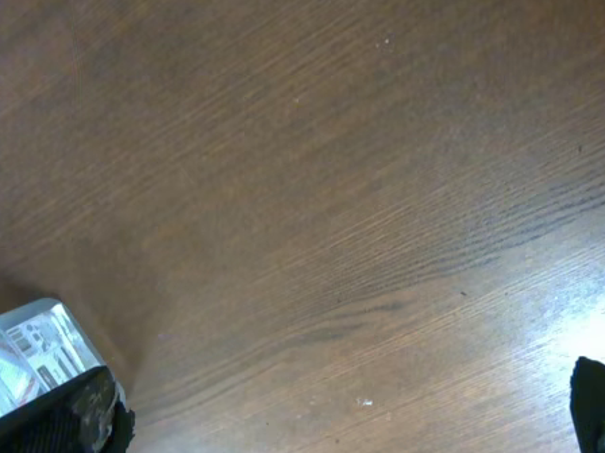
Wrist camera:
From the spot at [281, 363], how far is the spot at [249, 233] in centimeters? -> 10.8 centimetres.
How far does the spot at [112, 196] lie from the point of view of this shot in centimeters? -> 34.5 centimetres.
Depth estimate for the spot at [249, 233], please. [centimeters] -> 33.3 centimetres.
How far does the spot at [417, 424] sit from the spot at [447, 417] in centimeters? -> 2.4 centimetres.
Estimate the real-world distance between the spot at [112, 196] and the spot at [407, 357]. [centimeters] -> 25.9 centimetres.
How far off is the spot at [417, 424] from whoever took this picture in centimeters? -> 34.2 centimetres.
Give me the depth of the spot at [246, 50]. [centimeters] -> 30.8 centimetres.
